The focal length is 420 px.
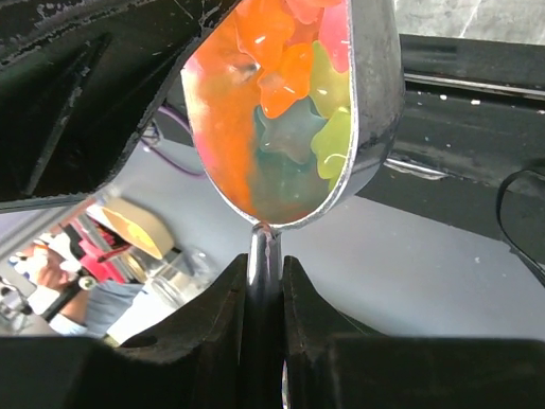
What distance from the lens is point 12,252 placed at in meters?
0.78

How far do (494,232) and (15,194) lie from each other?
31.1 cm

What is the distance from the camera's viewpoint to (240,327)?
0.335ft

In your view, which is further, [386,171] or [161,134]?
[161,134]

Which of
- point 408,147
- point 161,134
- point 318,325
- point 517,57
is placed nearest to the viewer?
point 318,325

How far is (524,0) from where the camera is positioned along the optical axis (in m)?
0.21

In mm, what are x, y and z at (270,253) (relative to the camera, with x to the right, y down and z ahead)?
(0, 13, 108)

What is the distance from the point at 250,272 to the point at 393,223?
0.968 feet

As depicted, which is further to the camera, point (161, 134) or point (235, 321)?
point (161, 134)

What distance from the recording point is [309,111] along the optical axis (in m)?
0.11

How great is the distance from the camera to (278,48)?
114mm

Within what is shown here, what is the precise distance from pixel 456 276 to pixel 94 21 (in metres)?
0.36

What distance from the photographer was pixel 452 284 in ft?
1.25

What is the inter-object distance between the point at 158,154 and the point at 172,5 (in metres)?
0.55

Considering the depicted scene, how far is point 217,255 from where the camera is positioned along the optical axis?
0.75 m

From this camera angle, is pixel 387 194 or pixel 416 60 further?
pixel 387 194

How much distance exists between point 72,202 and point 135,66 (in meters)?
0.05

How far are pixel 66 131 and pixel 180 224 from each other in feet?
2.17

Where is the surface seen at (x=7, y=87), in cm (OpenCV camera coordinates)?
(-5.7, -2.5, 9.0)

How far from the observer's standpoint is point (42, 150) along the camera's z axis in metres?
0.10

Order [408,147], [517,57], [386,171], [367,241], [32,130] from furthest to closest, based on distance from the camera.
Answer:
[367,241] > [386,171] > [408,147] > [517,57] > [32,130]

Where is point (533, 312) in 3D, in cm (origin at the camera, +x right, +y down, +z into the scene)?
(21.6, 8.9, 33.5)

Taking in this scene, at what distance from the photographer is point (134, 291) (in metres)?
1.60
